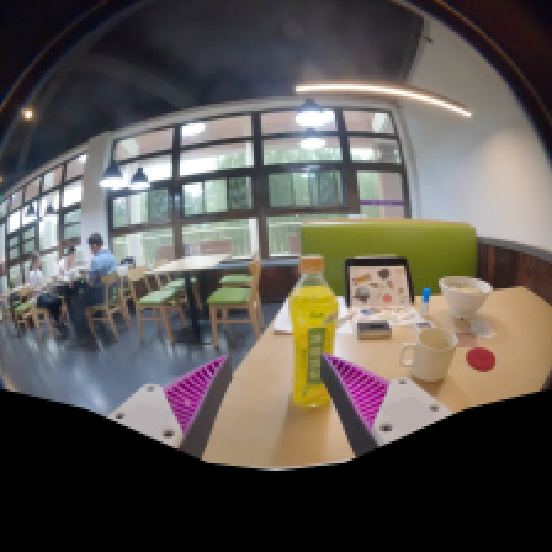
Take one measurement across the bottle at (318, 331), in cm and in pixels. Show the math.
Real span ≈ 4.8 cm
Opposite edges: (294, 331), (333, 331)
Span in the image = 333 - 294 = 39 px
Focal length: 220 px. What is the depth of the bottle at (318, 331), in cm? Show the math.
Depth = focal length · real span / span in the image = 220 · 4.8 / 39 = 27.1 cm
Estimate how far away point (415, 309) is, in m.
0.602
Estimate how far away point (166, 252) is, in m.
3.256
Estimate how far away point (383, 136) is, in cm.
260.2
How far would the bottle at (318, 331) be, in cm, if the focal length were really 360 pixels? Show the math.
Depth = focal length · real span / span in the image = 360 · 4.8 / 39 = 44.3 cm
